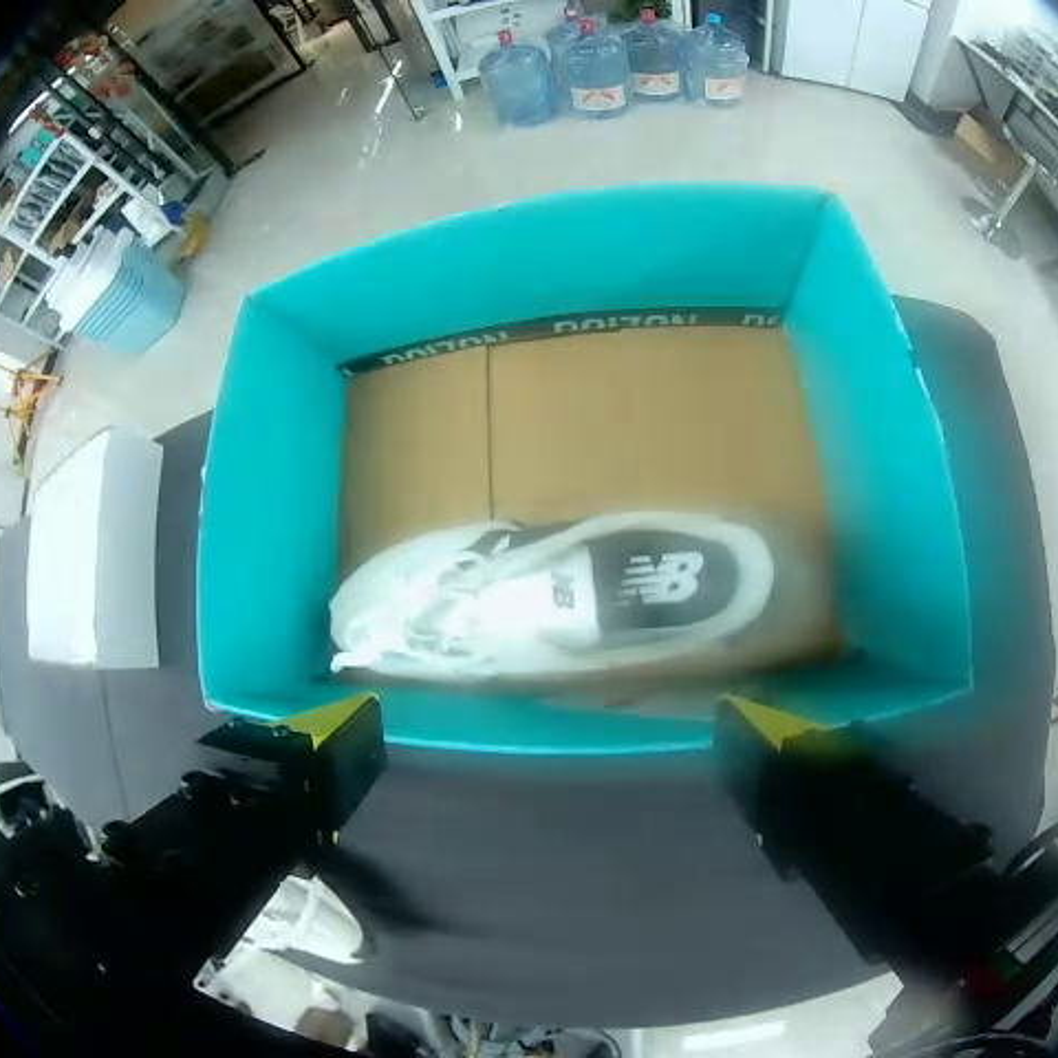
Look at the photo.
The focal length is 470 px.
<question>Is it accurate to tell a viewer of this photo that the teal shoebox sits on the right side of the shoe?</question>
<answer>yes</answer>
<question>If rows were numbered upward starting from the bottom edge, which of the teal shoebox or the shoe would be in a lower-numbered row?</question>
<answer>the shoe</answer>
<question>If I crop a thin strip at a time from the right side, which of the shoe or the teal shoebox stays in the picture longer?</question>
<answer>the shoe</answer>
